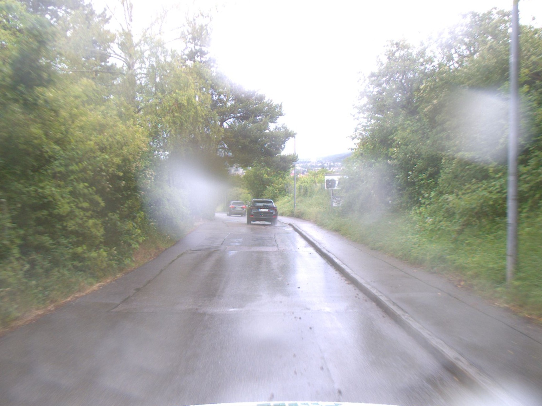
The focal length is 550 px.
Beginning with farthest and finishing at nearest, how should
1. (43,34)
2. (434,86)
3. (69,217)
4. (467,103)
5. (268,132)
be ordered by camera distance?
(268,132)
(434,86)
(467,103)
(69,217)
(43,34)

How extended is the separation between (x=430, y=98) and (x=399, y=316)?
10794mm

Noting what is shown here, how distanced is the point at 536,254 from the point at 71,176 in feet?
24.6

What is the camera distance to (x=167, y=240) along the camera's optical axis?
1633 cm

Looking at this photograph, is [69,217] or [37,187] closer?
[37,187]

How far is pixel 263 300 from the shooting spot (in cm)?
845

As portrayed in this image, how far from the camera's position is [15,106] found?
7490mm

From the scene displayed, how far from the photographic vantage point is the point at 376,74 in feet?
60.6

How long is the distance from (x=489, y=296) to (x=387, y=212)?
10.3 meters

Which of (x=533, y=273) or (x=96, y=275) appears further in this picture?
(x=96, y=275)

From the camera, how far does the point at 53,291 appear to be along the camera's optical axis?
7.95 m

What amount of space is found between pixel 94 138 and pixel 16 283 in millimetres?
3813

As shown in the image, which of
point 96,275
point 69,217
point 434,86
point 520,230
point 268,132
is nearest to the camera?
point 520,230

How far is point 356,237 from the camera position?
17489 mm

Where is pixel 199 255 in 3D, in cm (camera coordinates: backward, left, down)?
(-1504, 198, 138)

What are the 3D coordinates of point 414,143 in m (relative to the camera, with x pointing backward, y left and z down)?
(-16.15, -4.25, -1.67)

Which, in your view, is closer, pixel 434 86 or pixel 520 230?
pixel 520 230

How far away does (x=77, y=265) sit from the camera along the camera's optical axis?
942 cm

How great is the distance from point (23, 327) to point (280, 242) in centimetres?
1336

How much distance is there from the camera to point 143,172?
1195cm

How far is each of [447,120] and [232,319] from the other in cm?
1049

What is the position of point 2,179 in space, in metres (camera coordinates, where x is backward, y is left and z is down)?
(-7.71, 3.78, -0.32)

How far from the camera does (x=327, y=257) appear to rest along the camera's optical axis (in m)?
14.6
